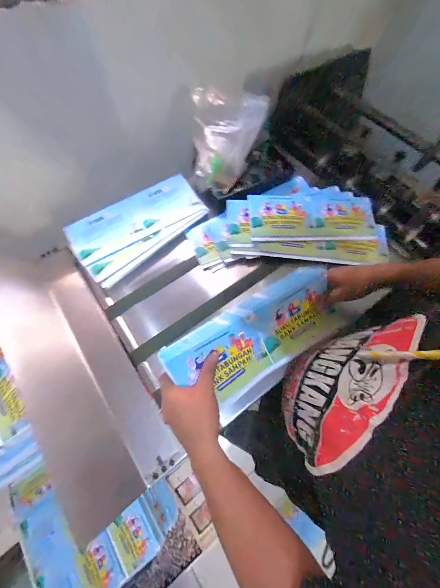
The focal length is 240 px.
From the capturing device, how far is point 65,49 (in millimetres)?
528

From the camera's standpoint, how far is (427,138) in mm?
577

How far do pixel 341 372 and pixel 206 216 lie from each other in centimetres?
45.2

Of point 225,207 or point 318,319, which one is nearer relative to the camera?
point 318,319

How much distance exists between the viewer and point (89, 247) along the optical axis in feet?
1.77

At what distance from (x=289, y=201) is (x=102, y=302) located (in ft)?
1.65

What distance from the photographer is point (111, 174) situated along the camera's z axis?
0.74 m

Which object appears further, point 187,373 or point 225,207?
point 225,207

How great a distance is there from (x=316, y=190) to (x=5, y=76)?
0.76m

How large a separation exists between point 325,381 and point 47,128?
86.2 cm

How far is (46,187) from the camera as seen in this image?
697 millimetres

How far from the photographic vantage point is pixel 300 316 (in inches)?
16.97

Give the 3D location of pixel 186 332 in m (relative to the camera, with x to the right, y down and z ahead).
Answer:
(-0.072, 0.082, 0.519)

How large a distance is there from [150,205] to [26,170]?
1.276ft

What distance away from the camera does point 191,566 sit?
1.00 meters

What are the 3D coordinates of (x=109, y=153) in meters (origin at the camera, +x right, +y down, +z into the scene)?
(-0.321, -0.407, 0.702)

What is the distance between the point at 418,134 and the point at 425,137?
0.02 metres

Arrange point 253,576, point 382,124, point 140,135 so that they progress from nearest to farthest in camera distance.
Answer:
1. point 253,576
2. point 382,124
3. point 140,135

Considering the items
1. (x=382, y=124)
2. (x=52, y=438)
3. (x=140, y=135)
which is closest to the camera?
(x=52, y=438)

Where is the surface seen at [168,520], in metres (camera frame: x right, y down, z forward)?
(-0.217, 0.948, 1.014)

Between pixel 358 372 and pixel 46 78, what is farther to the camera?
pixel 46 78

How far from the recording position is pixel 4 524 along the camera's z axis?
0.93 meters

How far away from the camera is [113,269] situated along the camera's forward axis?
523 millimetres
